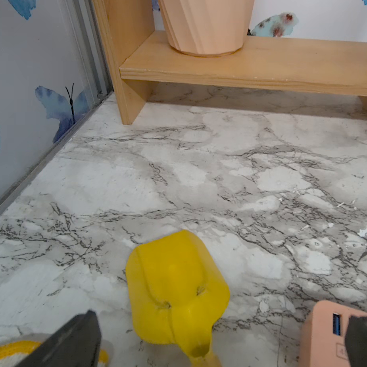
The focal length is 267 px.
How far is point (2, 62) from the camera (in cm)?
31.5
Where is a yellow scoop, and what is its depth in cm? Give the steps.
Position in the image: (177, 289)
Edges: (134, 331), (219, 318)
Span in pixels = sqrt((219 - 134)**2 + (331 - 318)**2) = 86 px
True span ~ 5.3 cm
Depth = focal length * true span / span in pixels = 267 * 5.3 / 86 = 16.5 cm
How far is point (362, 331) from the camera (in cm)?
8.5
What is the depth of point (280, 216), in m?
0.259
